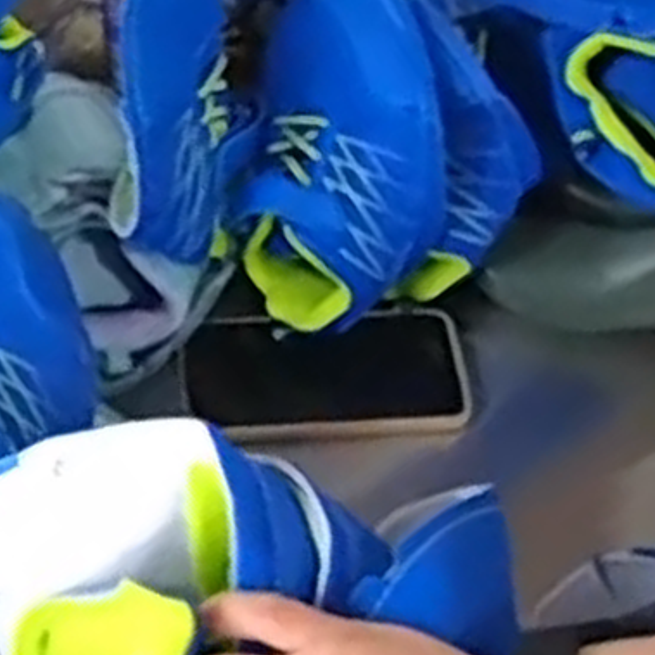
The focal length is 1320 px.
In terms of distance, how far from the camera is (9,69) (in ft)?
2.036

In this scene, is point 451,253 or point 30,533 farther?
point 451,253

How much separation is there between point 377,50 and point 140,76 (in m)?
0.134

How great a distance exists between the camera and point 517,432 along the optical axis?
31.22 inches

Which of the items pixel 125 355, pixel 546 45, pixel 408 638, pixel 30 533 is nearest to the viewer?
pixel 408 638

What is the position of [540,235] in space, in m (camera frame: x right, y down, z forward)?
(0.126, -0.054, 0.805)

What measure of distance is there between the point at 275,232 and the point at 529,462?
0.672 ft

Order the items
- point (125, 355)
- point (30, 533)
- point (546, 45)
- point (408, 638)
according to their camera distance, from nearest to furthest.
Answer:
point (408, 638) → point (30, 533) → point (125, 355) → point (546, 45)

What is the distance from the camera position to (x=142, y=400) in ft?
2.358

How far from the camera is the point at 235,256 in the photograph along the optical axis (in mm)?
775

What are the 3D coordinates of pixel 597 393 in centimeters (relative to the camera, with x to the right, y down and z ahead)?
(15.6, 3.8, 78.6)

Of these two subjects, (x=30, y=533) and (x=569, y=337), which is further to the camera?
(x=569, y=337)

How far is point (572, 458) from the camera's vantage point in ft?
2.590

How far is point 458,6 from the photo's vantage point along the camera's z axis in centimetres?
81.8

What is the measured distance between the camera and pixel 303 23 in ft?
2.371

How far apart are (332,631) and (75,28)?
57.3 cm

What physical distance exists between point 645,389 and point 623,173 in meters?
0.139

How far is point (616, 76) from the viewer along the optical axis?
727 millimetres

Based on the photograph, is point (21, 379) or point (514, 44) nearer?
point (21, 379)

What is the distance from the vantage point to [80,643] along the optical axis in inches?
18.35

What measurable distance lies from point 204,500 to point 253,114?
1.104 feet

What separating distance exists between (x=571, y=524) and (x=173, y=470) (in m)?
0.385

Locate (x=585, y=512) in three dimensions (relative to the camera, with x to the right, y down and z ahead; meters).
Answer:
(0.150, 0.109, 0.789)
